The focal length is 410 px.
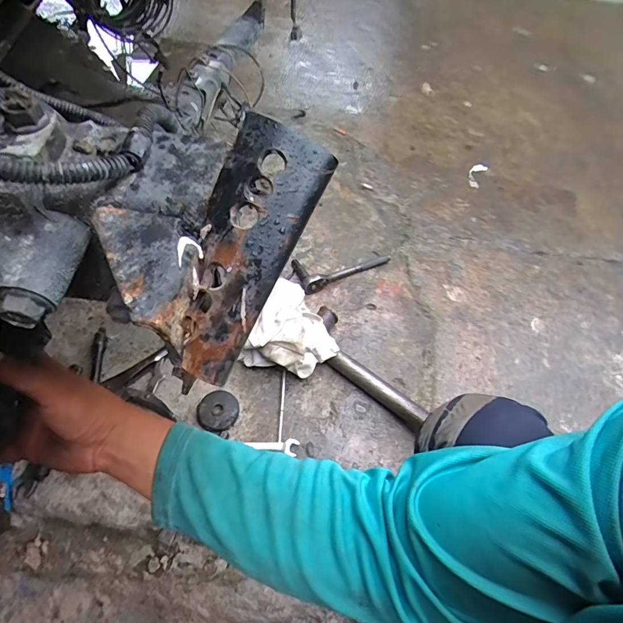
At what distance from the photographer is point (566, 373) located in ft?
2.642

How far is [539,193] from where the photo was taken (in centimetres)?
114.0

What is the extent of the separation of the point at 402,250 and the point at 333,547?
0.704 metres

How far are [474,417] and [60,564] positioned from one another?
1.983 feet

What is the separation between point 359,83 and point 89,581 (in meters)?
1.305

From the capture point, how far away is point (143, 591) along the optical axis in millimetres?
561

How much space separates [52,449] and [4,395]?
63 millimetres

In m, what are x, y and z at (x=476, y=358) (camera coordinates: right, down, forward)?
(0.322, 0.092, 0.795)

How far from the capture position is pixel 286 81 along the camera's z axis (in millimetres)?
1116

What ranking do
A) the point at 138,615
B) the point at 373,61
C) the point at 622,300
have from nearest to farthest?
1. the point at 138,615
2. the point at 622,300
3. the point at 373,61

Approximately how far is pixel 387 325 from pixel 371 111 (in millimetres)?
700

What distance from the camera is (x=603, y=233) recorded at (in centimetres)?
103.7

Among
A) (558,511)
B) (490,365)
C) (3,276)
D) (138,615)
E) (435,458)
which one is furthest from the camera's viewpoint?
(490,365)

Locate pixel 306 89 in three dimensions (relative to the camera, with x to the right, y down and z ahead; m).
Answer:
(-0.015, -0.620, 1.140)

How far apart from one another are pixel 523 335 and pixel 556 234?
0.357 metres

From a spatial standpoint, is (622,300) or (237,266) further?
(622,300)

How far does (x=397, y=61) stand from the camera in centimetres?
123.5

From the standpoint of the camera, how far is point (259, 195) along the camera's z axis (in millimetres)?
208

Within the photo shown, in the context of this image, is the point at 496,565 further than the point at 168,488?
No

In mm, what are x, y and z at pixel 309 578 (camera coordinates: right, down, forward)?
(-1, 201, 306)

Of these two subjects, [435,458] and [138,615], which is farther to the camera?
[138,615]

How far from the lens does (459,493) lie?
279 millimetres

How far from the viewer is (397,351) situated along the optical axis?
738mm
